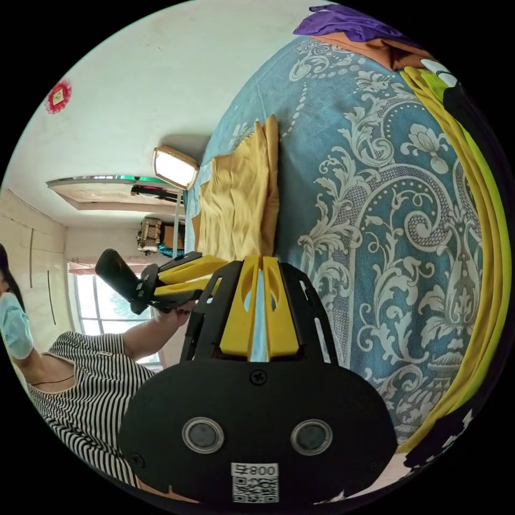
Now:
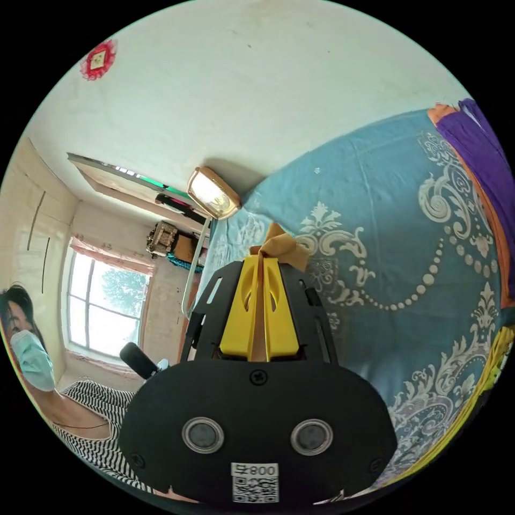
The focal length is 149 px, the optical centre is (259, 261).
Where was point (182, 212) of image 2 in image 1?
[156, 196]
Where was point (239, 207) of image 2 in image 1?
[198, 169]
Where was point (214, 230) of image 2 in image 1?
[186, 201]
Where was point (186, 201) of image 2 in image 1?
[158, 185]
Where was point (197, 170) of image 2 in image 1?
[156, 150]
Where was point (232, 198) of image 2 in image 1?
[190, 163]
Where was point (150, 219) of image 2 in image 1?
[134, 220]
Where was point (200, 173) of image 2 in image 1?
[159, 151]
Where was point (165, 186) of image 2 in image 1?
[137, 178]
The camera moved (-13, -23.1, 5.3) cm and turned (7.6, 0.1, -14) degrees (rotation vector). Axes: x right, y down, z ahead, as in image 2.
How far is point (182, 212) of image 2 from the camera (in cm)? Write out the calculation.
Same point in image 1: (156, 196)
Lens distortion: too large to triangulate
Estimated depth ≈ 108.6 cm
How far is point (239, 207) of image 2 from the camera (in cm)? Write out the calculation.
Same point in image 1: (198, 169)
Lens distortion: too large to triangulate
Estimated depth ≈ 78.0 cm
